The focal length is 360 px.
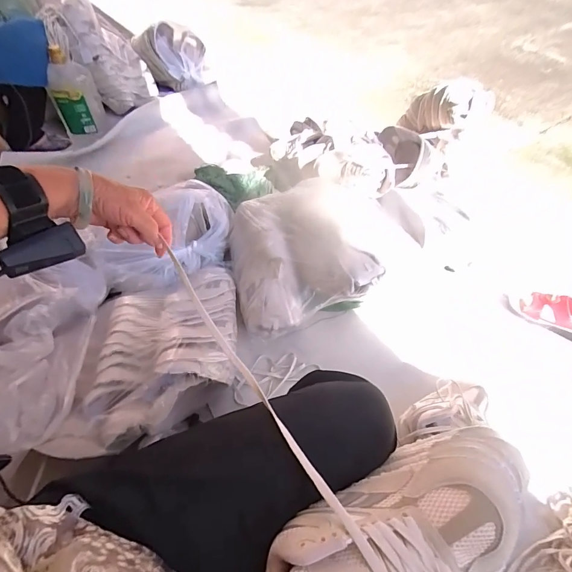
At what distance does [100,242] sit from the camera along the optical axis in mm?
832

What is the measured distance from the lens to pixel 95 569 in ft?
0.730

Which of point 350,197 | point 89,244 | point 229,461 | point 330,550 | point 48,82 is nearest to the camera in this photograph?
point 330,550

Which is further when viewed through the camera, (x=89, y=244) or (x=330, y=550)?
(x=89, y=244)

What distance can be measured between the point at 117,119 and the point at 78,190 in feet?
4.925

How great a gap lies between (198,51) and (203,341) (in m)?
1.578

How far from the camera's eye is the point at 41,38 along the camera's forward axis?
1281 mm

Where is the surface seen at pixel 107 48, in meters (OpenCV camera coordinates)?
(-0.714, -0.951, 1.460)

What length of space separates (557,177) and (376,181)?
96.3cm

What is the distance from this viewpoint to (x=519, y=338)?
2.982ft

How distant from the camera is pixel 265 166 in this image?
4.278 ft

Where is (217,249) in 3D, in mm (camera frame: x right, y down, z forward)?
(-178, -95, 946)

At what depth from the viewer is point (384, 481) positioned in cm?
33.3

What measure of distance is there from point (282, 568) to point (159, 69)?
1.977 metres

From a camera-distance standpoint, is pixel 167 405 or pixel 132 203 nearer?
pixel 132 203

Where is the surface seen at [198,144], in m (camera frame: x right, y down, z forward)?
(-0.405, -0.658, 1.693)

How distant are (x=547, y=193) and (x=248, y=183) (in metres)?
1.116

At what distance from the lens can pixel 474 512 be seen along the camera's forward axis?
0.916 ft

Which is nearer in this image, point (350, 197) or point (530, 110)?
point (350, 197)

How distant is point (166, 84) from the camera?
5.812 feet

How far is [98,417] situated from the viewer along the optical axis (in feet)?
1.897

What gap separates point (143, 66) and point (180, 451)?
6.122 feet

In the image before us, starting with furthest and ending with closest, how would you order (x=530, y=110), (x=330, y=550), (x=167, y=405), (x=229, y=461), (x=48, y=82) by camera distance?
1. (x=530, y=110)
2. (x=48, y=82)
3. (x=167, y=405)
4. (x=229, y=461)
5. (x=330, y=550)
